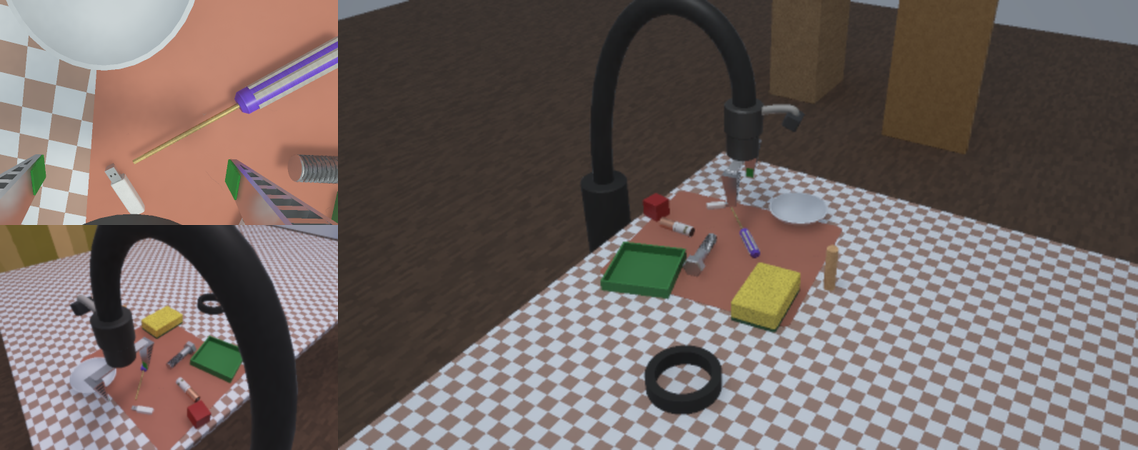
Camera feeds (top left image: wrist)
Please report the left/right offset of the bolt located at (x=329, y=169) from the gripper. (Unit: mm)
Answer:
Right: 131mm.
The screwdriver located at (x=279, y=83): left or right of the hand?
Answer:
Right.
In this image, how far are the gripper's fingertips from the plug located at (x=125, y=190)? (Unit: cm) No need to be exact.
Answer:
6cm.
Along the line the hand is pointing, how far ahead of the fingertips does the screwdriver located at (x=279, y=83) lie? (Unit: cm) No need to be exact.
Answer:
3cm.
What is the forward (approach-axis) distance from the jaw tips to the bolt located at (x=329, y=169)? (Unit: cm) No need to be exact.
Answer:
3cm.
